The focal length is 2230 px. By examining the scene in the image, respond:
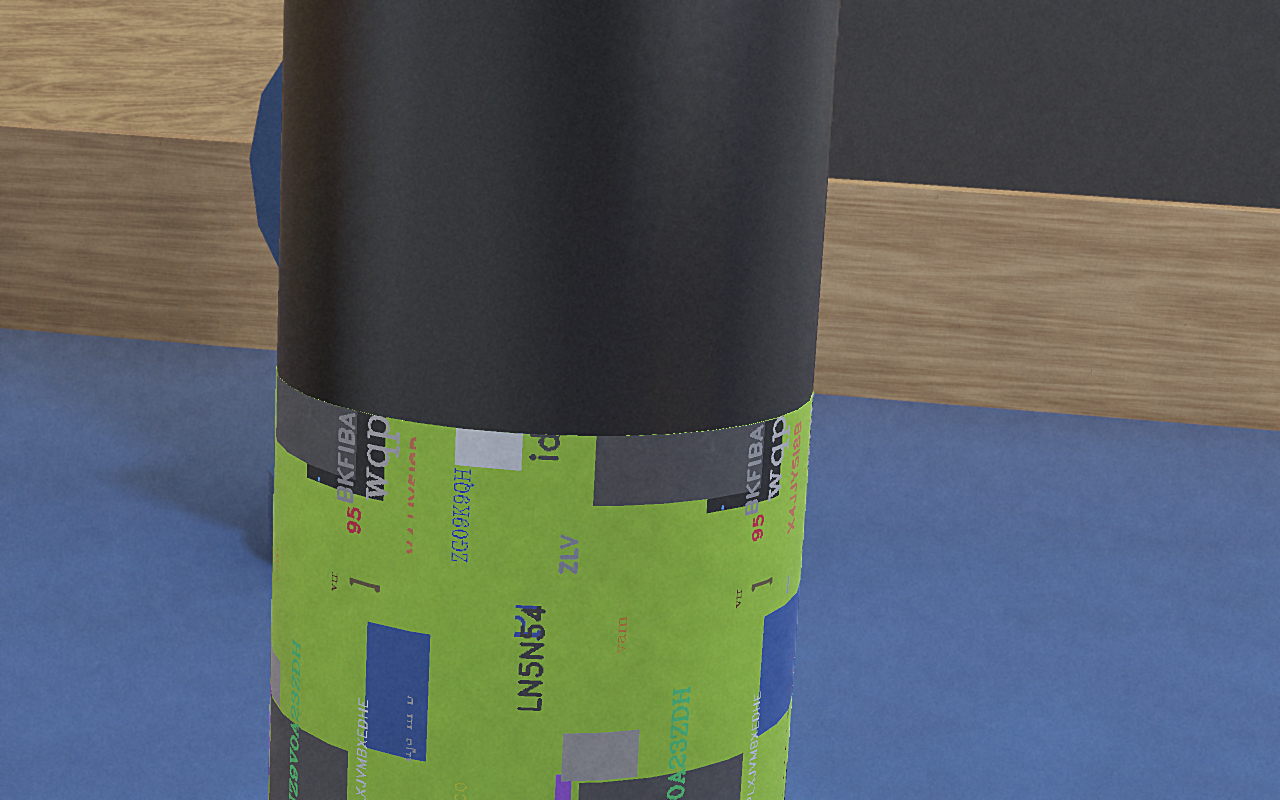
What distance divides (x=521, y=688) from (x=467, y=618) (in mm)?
13

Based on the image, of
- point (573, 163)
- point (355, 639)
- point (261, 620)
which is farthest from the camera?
point (261, 620)

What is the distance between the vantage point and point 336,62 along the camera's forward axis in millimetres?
327

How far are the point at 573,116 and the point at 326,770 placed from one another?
111 mm

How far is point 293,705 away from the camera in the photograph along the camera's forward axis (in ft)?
1.164

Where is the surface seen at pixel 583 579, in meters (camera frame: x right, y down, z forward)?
(-0.008, 0.027, 0.330)

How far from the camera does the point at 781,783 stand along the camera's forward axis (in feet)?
1.215

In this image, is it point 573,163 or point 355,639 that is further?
point 355,639

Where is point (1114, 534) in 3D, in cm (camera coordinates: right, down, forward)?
(19.0, 5.4, 88.9)

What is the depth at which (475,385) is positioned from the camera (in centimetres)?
32.4

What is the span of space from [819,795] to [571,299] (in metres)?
0.314

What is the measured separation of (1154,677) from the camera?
71.7 cm

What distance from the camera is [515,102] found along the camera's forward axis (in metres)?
0.315

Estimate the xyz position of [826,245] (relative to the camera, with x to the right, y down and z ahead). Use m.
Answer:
(0.093, -0.077, 1.113)

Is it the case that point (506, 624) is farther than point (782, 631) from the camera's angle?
No

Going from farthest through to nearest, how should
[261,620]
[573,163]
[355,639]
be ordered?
[261,620] > [355,639] > [573,163]

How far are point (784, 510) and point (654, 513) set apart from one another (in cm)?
2.9

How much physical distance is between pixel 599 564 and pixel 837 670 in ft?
1.274

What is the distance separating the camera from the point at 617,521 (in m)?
0.329

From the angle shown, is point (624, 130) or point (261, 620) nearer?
point (624, 130)

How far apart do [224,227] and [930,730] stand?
61.1 centimetres

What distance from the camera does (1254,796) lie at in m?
0.620

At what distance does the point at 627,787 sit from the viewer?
339 millimetres
